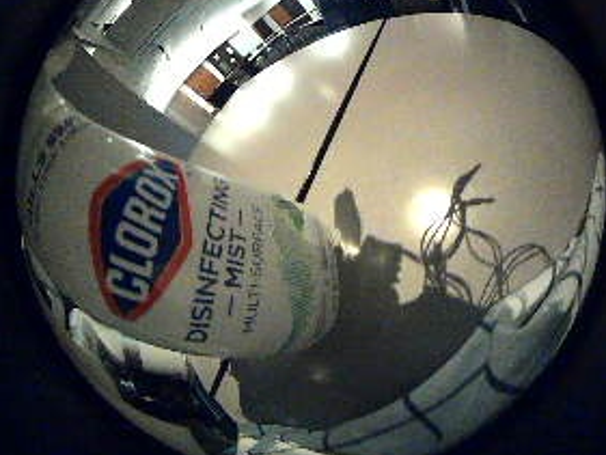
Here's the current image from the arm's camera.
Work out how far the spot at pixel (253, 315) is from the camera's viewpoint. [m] Approx. 0.056 m
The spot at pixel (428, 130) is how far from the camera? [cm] Approx. 9.4 cm
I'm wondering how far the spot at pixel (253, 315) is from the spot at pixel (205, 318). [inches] Approx. 0.7 in
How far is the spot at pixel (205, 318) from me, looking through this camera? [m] Approx. 0.042 m
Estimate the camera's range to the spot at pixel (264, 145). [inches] Approx. 8.9 in
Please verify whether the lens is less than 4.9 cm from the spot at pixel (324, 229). No
